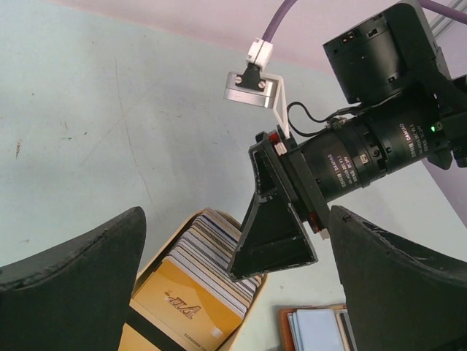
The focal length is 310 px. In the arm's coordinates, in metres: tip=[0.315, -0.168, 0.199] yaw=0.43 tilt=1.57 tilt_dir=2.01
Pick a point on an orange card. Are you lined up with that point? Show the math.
Orange card: at (178, 308)
Spot straight below the gripper: (145, 314)
Offset right in the picture ~ 0.024 m
Offset up in the picture ~ 0.003 m
Picture right, in the arm's axes = (cos(yaw), sin(yaw)) = (cos(0.43), sin(0.43)) = (0.909, 0.417)
Picture up, in the arm's axes = (-sin(yaw), cos(yaw)) = (-0.417, 0.909)
Move = offset right * picture right + offset up * picture up = 0.024 * (0.909, 0.417) + 0.003 * (-0.417, 0.909) = (0.021, 0.013) m
New position = tip + move = (0.315, -0.168) + (0.021, 0.013) = (0.336, -0.155) m
Distance to move = sqrt(0.021**2 + 0.013**2) = 0.025 m
Lined up (within 0.02 m)? 0.025 >= 0.02, so no
